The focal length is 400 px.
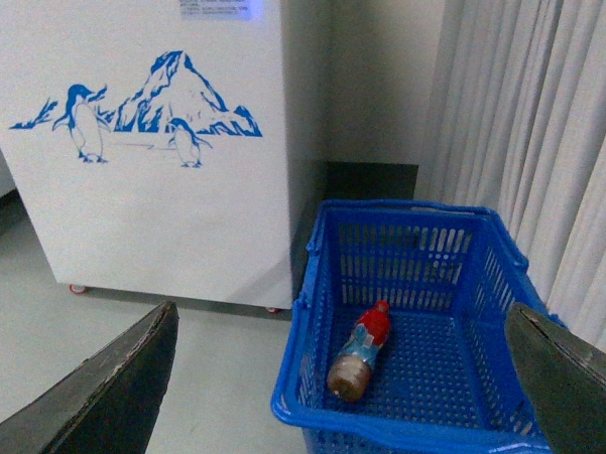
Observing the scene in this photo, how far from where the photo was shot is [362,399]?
65.9cm

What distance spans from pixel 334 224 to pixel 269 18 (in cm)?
35.6

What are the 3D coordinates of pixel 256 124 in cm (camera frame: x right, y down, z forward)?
(-6.9, -15.3, 59.7)

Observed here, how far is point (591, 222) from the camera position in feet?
1.55

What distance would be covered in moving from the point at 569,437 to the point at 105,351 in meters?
0.10

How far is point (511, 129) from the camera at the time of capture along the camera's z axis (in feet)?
2.32

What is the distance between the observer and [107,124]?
61.9 cm

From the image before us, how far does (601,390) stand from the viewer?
0.234ft

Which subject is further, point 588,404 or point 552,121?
point 552,121

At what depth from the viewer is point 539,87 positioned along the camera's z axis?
0.58m

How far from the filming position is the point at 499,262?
0.54 metres

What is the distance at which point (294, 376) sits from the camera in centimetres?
42.9

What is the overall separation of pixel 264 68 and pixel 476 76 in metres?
0.61

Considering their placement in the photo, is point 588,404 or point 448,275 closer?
point 588,404

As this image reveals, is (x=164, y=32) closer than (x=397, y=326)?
Yes

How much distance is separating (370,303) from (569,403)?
2.453ft

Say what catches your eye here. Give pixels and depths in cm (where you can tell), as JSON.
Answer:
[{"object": "drink", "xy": [361, 352], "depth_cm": 66.8}, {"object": "blue plastic basket", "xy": [326, 284]}]

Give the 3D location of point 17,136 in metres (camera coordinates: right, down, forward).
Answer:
(-0.465, -0.148, 0.652)
